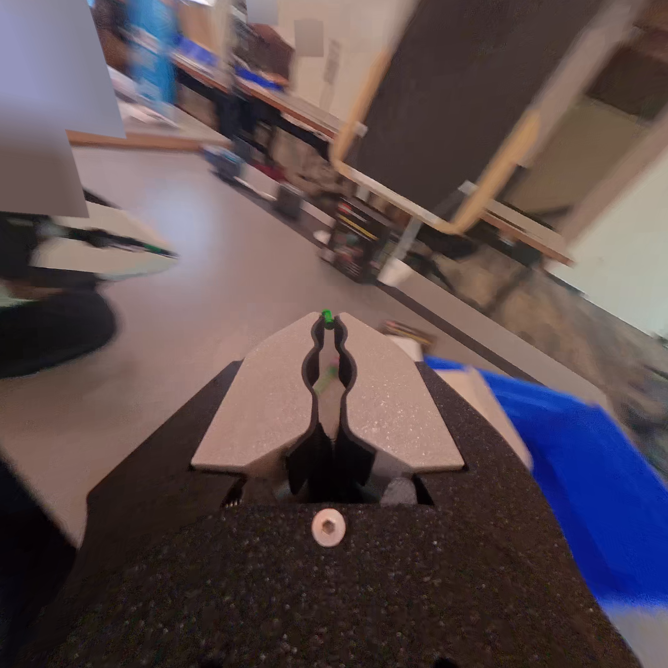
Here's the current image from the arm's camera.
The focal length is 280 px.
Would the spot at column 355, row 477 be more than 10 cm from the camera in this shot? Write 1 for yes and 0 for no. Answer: 0
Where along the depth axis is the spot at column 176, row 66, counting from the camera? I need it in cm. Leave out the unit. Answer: 224.6
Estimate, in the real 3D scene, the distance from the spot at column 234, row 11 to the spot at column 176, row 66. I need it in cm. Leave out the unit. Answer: 217.6
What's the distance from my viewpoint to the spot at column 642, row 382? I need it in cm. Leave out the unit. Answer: 256.7
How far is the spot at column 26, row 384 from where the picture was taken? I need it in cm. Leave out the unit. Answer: 25.7
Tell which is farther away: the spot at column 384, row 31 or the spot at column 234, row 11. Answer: spot at column 384, row 31
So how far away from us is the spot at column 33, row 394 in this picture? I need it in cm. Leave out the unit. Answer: 25.3
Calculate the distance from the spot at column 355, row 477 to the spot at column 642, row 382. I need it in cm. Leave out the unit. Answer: 378.1
